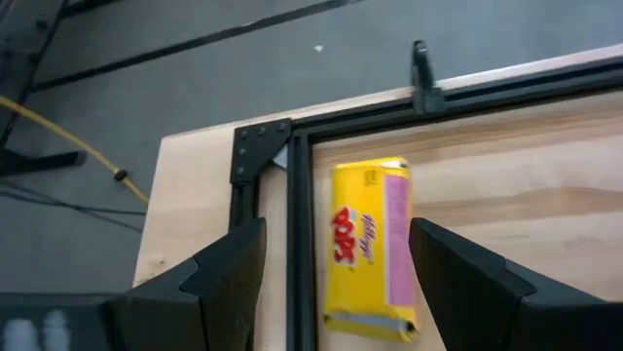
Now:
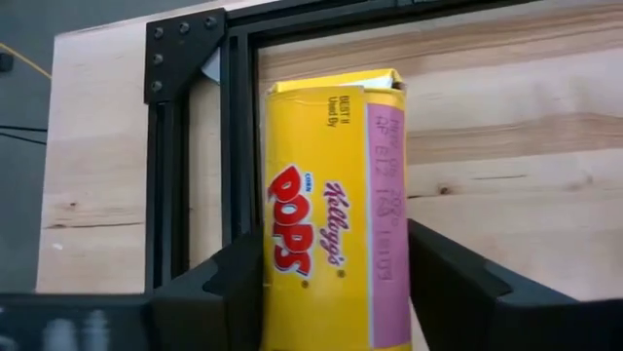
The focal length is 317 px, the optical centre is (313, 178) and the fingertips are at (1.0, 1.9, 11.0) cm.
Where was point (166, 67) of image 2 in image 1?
[247, 157]
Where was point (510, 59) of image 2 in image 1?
[503, 149]
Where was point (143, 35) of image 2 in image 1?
[232, 136]
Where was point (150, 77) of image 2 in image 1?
[235, 164]
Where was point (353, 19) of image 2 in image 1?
[384, 123]
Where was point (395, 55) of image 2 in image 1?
[415, 147]
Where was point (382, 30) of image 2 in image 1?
[405, 131]
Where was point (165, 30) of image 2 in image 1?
[248, 133]
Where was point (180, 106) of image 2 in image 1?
[254, 186]
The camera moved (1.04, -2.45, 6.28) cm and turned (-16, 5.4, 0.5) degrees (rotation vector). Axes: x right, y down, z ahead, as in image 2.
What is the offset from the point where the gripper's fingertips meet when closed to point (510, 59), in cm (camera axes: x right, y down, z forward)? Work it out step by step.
Match in image 1: (503, 149)
Lens distortion: small
Corrected for the turn = (503, 149) rotated by (16, -5.4, -0.5) degrees = (475, 57)
Shift in x = 475 - 510 = -35 px
Pixels from centre = 475 - 313 = 162 px
Depth = (focal length × move right - pixels from centre × move ahead) / shift = (317 × 1.04 - 162 × 6.28) / (-35) = (329.68 - 1017.36) / (-35) = -687.68 / (-35) = 19.6 cm
Right of the camera ≈ 12.3 cm
Down from the camera ≈ -7.5 cm
Offset = (right, down, depth) - fingertips = (12.3, -7.5, 19.6) - (1.0, 1.9, 11.0) = (11.3, -9.4, 8.6) cm
Would the fingertips close on that exact spot? no
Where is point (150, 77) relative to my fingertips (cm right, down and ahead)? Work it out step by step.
Match in image 1: (235, 164)
Lens distortion: small
Corrected for the turn = (235, 164) rotated by (16, -5.4, -0.5) degrees = (197, 71)
Shift in x = 197 - 150 = 47 px
Pixels from centre = 197 - 313 = -116 px
Depth = (focal length × move right - pixels from centre × move ahead) / shift = (317 × 1.04 - (-116) × 6.28) / 47 = (329.68 - (-728.48)) / 47 = 1058.16 / 47 = 22.5 cm
Right of the camera ≈ -11.7 cm
Down from the camera ≈ -7.3 cm
Offset = (right, down, depth) - fingertips = (-11.7, -7.3, 22.5) - (1.0, 1.9, 11.0) = (-12.7, -9.2, 11.5) cm
Would the fingertips close on that exact spot? no
